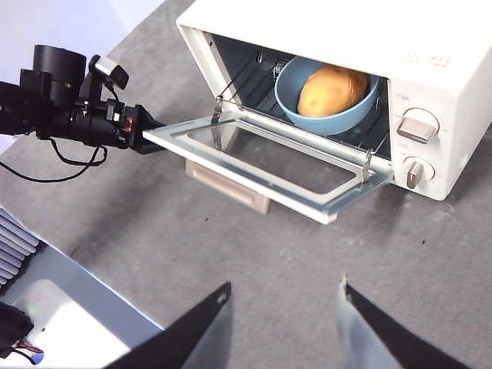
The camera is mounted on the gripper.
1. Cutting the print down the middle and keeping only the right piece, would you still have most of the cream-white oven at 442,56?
yes
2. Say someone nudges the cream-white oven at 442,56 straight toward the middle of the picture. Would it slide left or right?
left
